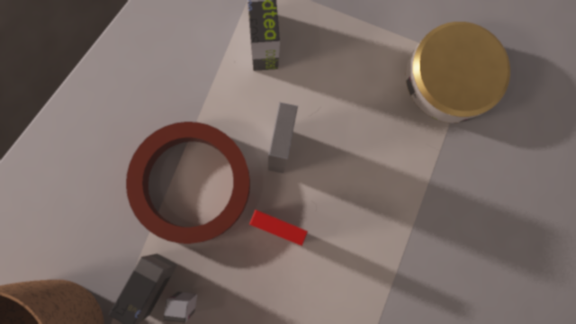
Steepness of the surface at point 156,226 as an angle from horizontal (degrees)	0 degrees
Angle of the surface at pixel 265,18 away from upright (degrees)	90 degrees
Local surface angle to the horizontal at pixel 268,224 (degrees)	0 degrees
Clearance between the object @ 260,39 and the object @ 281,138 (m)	0.054 meters
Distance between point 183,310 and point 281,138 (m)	0.152 meters
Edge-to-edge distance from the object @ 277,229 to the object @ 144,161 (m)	0.011 meters
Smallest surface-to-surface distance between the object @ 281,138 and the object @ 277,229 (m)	0.038 meters
